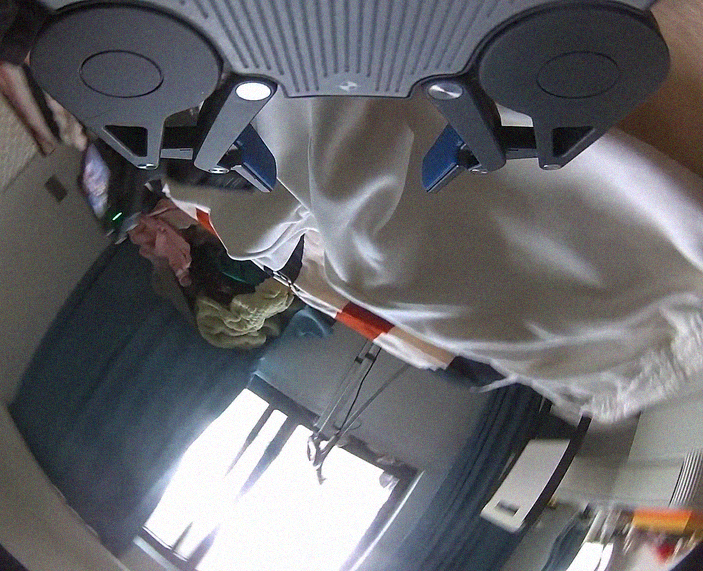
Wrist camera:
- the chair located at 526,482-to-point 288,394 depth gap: 0.81 meters
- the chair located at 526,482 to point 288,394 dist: 1.29 meters
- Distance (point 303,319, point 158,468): 1.24 meters
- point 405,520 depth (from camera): 1.41 meters
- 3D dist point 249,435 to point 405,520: 1.03 meters
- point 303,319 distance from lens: 1.62 meters
